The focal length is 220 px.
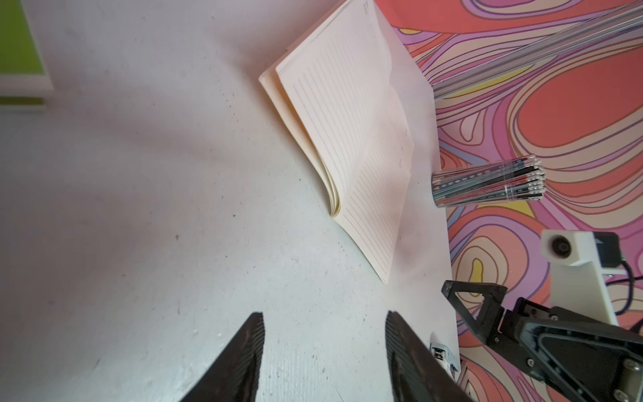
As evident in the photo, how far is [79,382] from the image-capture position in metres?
0.096

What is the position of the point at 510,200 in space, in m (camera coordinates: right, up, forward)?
(0.377, -0.004, 0.453)

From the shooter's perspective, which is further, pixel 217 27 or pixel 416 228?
pixel 416 228

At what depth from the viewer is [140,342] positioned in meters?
0.112

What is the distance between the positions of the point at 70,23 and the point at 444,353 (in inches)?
21.58

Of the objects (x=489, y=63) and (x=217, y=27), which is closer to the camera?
(x=217, y=27)

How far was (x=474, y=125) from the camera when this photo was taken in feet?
2.078

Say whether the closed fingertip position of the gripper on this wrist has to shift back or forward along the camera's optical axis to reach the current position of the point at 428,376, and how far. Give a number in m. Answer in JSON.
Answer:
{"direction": "back", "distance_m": 0.033}

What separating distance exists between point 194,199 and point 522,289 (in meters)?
0.713

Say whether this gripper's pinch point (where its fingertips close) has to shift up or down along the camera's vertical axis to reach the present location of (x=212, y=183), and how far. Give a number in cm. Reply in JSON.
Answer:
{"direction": "up", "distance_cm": 6.0}

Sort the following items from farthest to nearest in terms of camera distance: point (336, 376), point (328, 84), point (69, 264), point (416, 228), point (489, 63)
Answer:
point (489, 63) > point (416, 228) > point (336, 376) > point (328, 84) > point (69, 264)

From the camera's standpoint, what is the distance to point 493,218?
1.927 feet

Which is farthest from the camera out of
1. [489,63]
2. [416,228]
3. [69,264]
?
[489,63]

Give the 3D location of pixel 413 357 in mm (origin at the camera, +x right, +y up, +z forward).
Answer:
(28, -46, 69)

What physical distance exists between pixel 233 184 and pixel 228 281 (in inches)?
2.40

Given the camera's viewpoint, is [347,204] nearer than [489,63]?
Yes

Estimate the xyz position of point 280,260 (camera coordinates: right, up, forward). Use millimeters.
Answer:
(-34, -47, 180)

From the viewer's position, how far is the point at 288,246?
188 mm

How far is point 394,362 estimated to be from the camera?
0.084 metres

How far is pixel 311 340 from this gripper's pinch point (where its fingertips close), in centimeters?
12.1

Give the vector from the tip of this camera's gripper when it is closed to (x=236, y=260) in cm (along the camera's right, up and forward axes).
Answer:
(-5.9, 1.1, 5.8)

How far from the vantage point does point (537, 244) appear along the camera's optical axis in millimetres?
528

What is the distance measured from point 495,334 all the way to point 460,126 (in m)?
0.563

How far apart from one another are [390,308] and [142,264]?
0.293 m

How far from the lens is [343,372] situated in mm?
225

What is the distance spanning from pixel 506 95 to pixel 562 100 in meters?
0.108

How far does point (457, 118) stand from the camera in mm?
664
